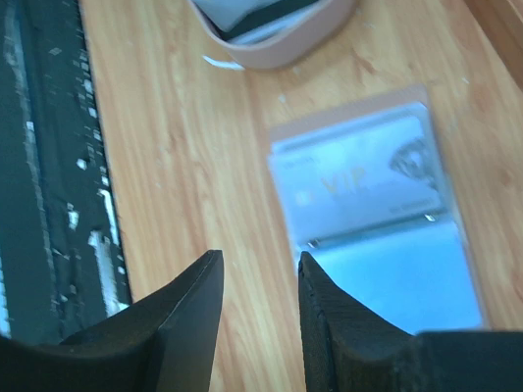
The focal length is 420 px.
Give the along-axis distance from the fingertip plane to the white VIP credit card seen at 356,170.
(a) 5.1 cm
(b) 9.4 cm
(b) 9.4 cm

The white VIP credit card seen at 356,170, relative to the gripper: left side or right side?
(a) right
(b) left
(a) right

